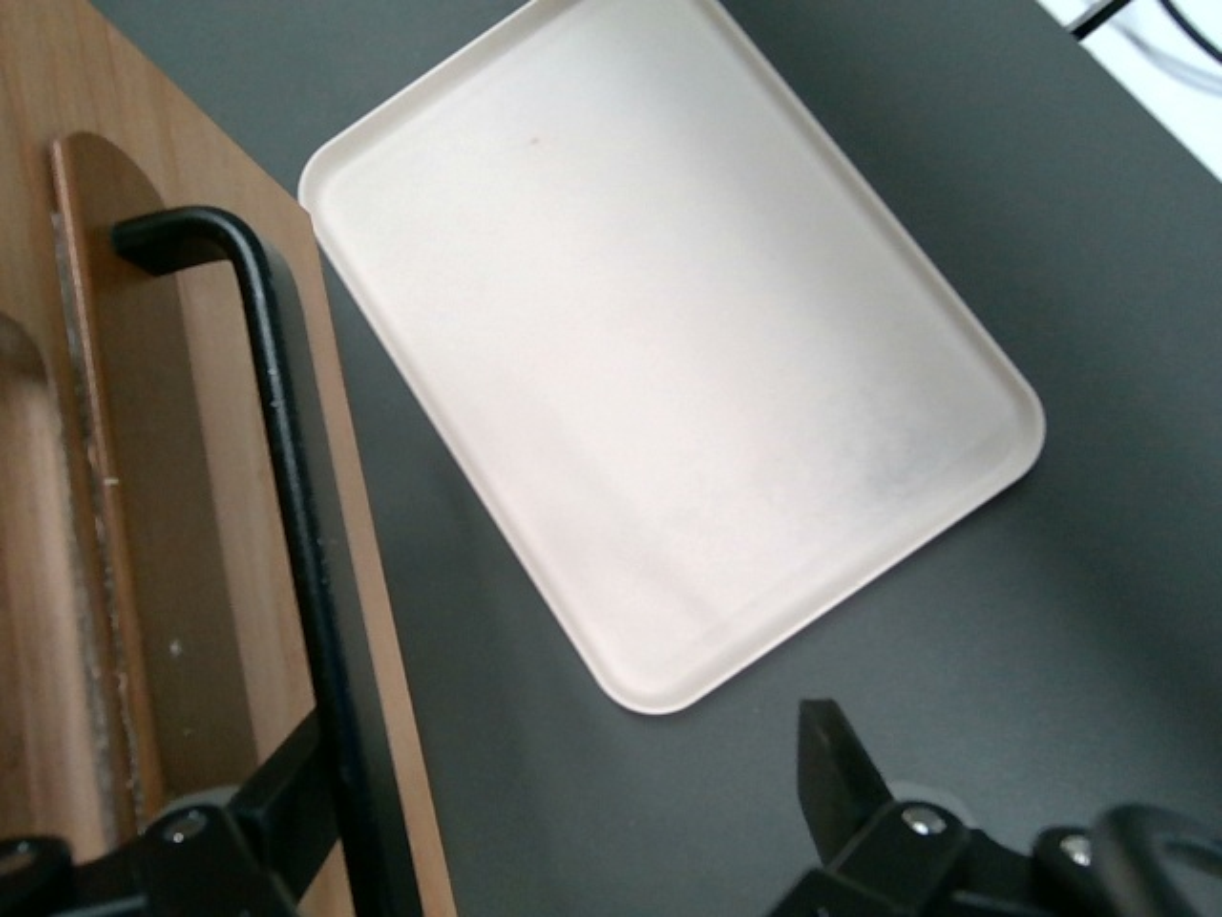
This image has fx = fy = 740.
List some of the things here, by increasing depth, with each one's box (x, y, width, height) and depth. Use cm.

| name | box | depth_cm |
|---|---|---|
| wooden cabinet door | [0, 0, 454, 913] | 13.3 |
| white plastic tray | [300, 0, 743, 713] | 40.8 |

